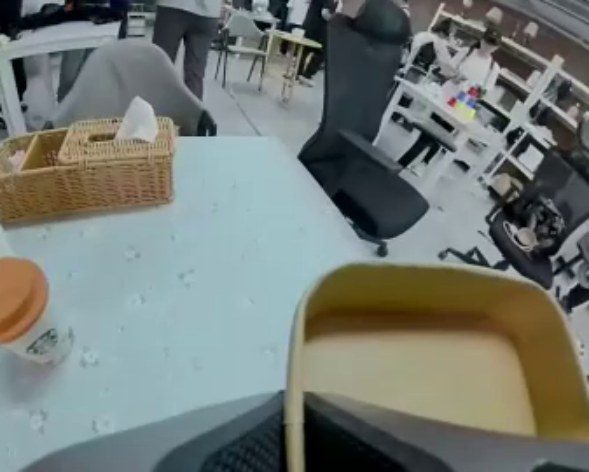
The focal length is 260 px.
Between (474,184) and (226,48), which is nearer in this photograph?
(226,48)

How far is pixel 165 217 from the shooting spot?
425mm

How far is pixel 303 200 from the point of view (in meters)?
0.543

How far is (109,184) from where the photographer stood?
37.2cm

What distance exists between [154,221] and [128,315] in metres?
0.172

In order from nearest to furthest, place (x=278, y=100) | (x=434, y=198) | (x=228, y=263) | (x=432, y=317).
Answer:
(x=432, y=317) < (x=228, y=263) < (x=434, y=198) < (x=278, y=100)

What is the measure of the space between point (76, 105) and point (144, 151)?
597 mm

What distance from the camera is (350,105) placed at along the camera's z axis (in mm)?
1071

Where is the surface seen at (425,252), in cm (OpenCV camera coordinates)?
(93.2, 10.7, 176.9)

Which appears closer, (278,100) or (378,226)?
(378,226)

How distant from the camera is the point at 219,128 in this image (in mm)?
2123

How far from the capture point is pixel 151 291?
0.330 m

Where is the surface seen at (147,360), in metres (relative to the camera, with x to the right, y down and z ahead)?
(-0.175, 0.145, 0.269)

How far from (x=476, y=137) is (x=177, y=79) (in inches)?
72.48

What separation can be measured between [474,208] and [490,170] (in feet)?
3.272

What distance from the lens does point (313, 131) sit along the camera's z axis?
2.550 m

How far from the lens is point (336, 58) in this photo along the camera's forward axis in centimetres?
90.3
